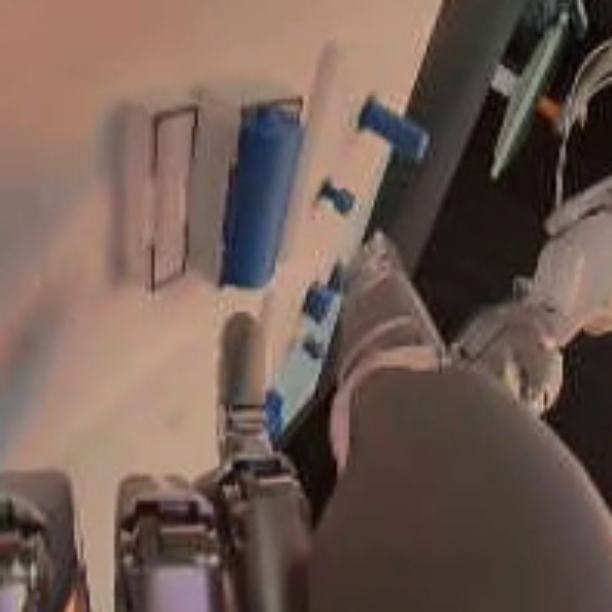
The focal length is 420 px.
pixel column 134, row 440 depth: 20.5 centimeters
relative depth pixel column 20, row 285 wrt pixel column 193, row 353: -11.3 centimeters
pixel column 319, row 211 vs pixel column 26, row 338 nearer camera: Pixel column 26, row 338
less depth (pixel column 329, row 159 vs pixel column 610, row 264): Pixel column 329, row 159
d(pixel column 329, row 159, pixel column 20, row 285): 19.0 centimeters
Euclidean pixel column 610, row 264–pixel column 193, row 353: 36.4 centimeters
